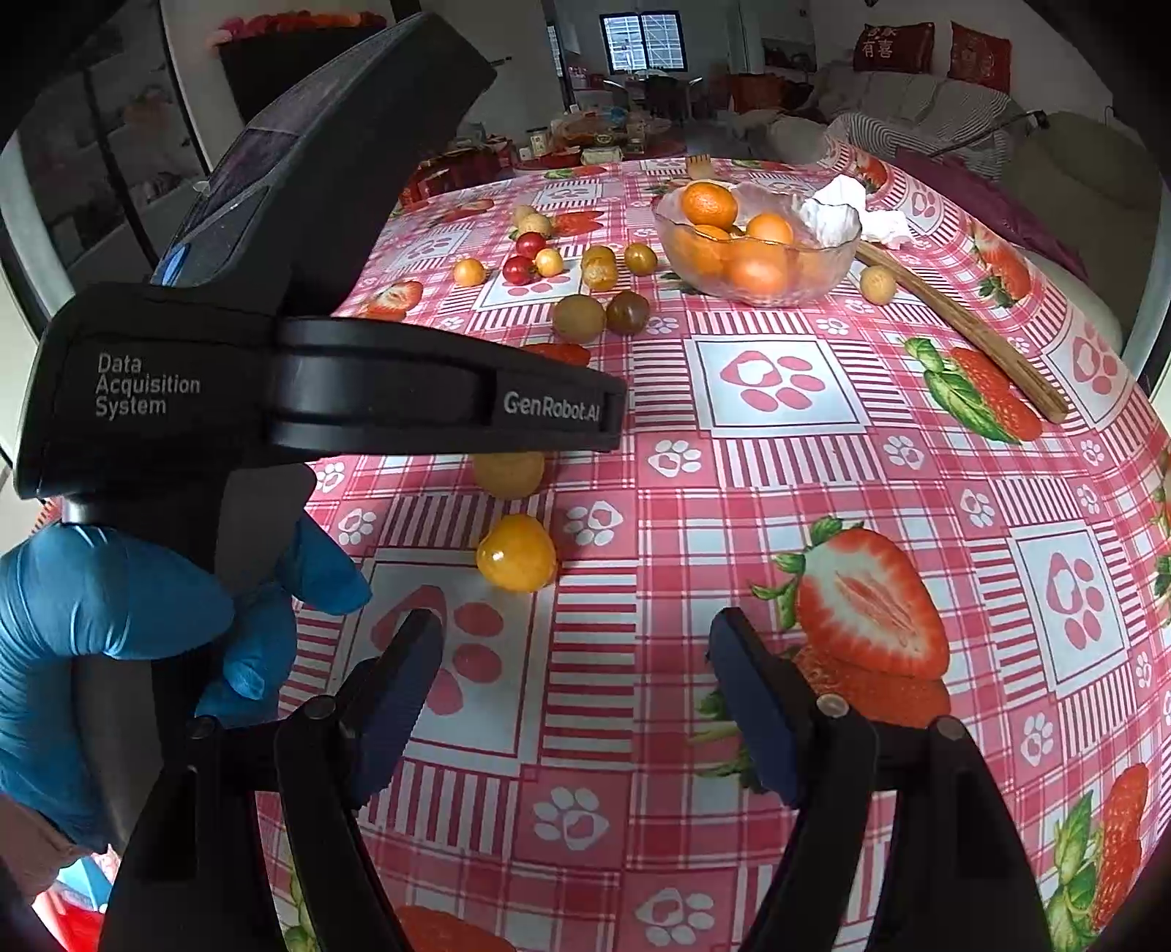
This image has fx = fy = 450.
### Determine the physical width of the yellow cherry tomato near 514,556. In cm, please. Just the number.
2.3

### Please determine how far apart the yellow cherry tomato near 514,556 and the pale yellow fruit near 547,259 are. In cm, please. Just the number.
22.2

### Which is further into the scene, the yellow cherry tomato near 514,556 or the pale yellow fruit near 547,259?
pale yellow fruit

